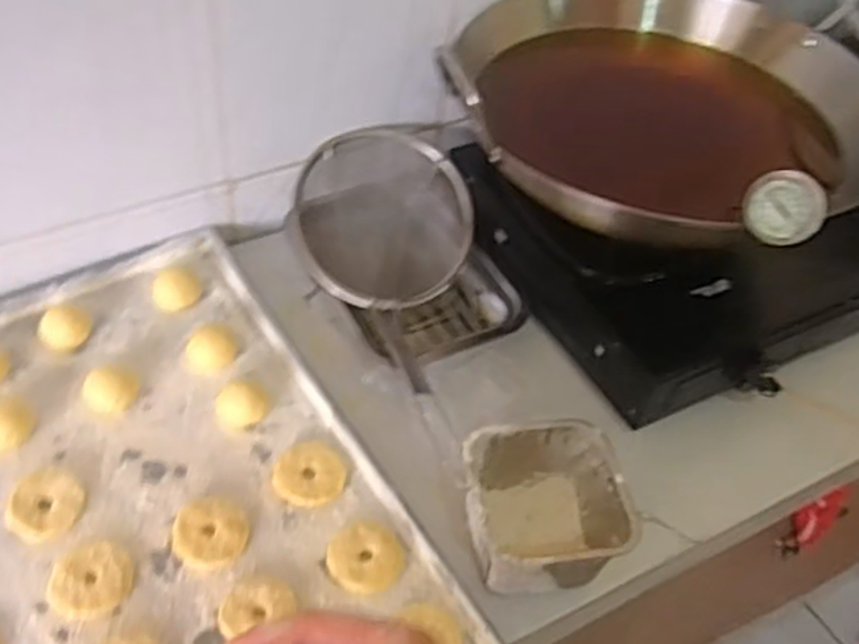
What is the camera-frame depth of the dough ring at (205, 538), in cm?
68.3
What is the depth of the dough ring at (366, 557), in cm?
67.0
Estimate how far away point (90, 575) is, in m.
0.65
